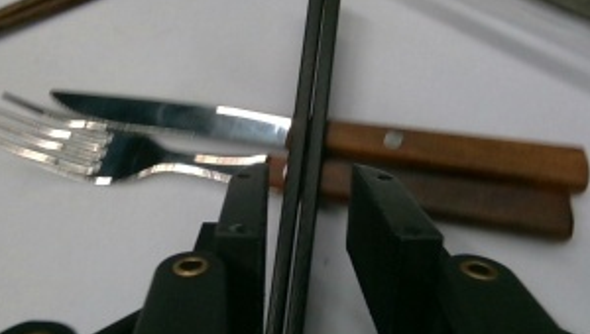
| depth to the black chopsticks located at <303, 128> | 0.154 m |
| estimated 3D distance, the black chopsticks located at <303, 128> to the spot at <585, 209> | 0.095 m |
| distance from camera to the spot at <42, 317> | 0.138 m |
